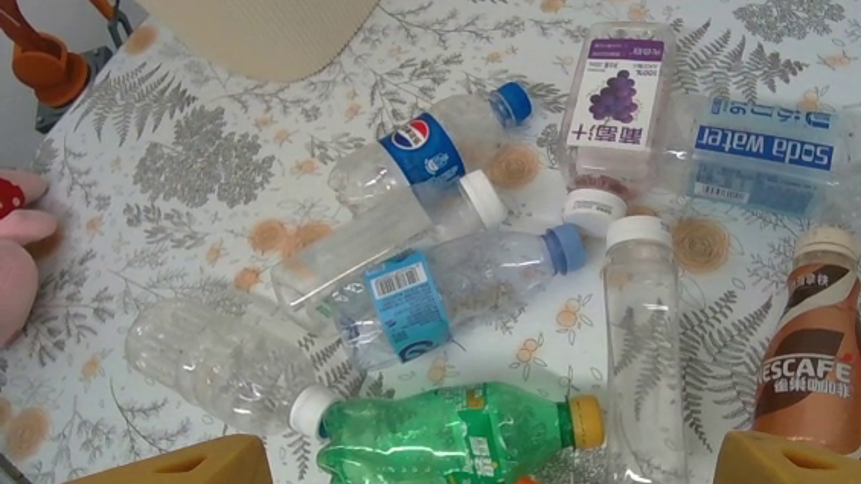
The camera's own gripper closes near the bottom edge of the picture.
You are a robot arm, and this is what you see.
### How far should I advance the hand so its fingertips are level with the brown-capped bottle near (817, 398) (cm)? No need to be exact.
16 cm from the fingertips.

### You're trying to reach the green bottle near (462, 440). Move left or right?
Left, judging by the image.

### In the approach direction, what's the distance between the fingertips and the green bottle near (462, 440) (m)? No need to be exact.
0.18 m ahead.

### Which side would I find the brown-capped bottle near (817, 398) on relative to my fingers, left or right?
Confirmed: right.

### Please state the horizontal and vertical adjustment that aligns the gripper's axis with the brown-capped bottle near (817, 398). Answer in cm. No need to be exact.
You'd move 16 cm right and 12 cm down.

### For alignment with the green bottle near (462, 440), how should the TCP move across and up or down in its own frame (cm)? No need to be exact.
Shift 2 cm left and 17 cm down.

